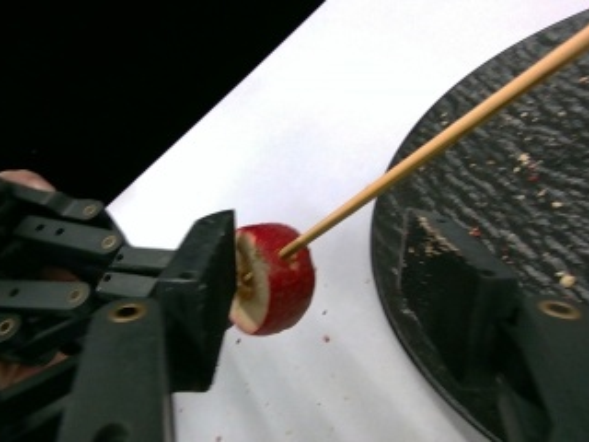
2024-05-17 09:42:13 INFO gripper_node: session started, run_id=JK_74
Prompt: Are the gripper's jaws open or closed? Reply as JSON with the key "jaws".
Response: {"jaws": "open"}

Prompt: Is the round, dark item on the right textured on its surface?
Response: Yes, it is

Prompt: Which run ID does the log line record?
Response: JK_74

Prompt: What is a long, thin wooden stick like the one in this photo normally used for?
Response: Skewering food

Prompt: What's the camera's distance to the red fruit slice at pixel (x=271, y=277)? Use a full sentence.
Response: The red fruit slice at pixel (x=271, y=277) lies at roughly 11.7 cm from the camera.

